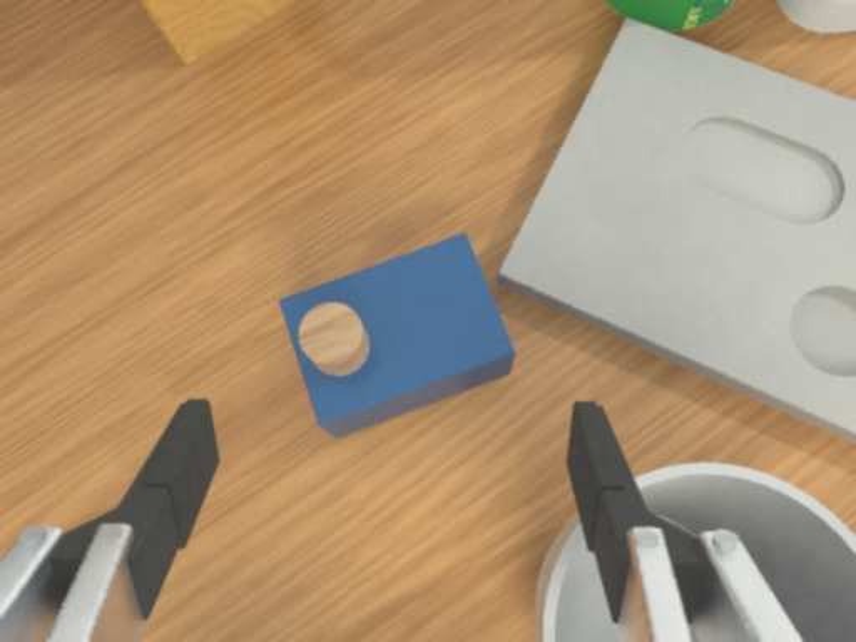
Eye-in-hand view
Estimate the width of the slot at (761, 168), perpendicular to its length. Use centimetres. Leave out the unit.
3.9

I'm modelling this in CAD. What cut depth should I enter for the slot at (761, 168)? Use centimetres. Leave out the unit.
0.4

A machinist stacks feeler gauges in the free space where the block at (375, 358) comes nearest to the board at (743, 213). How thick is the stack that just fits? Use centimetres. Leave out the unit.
1.0

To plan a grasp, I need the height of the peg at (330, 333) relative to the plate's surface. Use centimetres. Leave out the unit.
2.0

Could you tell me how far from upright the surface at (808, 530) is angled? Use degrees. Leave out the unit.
2

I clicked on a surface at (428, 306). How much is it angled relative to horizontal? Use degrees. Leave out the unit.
0

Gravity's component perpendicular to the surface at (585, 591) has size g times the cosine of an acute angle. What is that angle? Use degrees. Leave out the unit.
0

